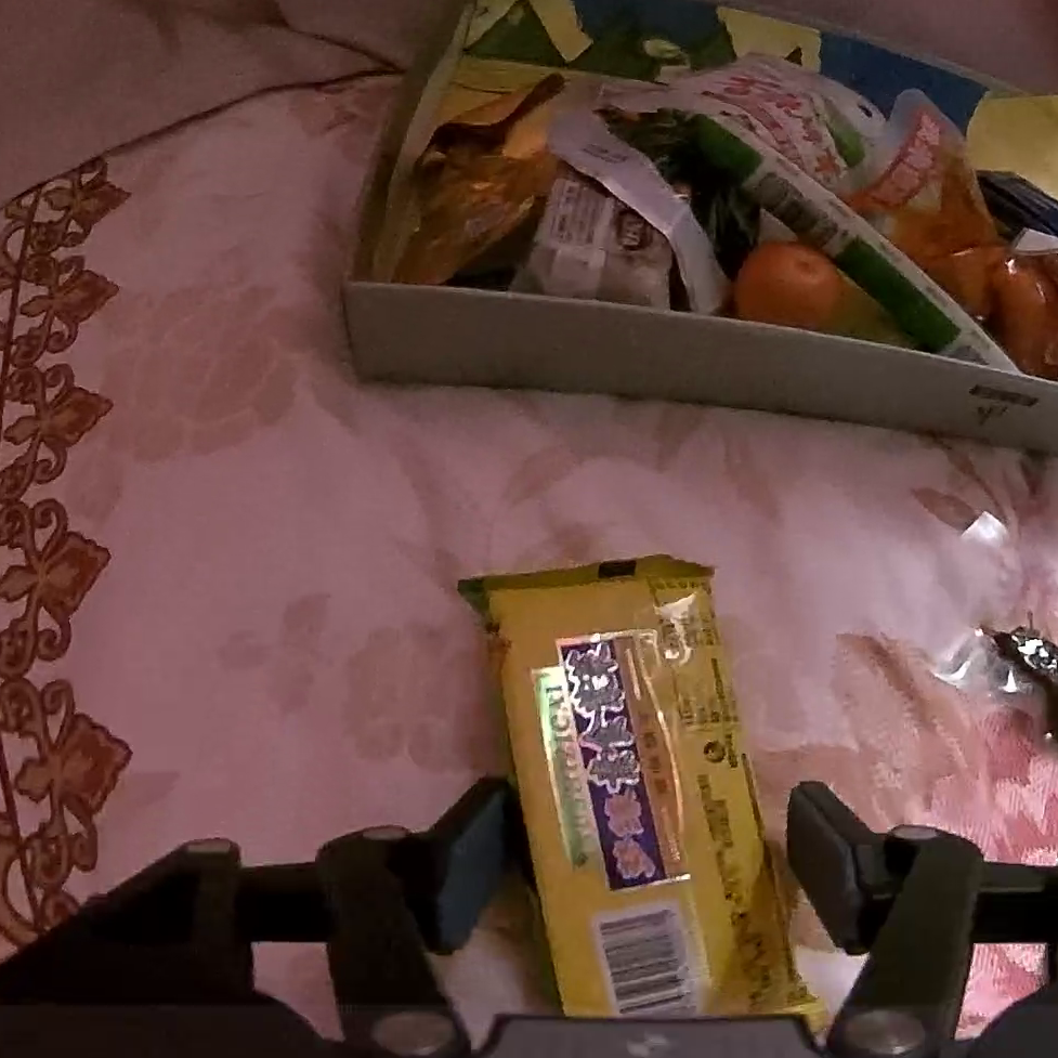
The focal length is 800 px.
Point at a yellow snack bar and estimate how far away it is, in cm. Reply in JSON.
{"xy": [623, 720], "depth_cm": 15.6}
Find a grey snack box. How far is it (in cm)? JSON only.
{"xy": [418, 334], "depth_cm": 19.0}
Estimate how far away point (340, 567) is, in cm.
17.7
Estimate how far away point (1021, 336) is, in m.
0.243
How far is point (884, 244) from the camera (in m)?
0.221
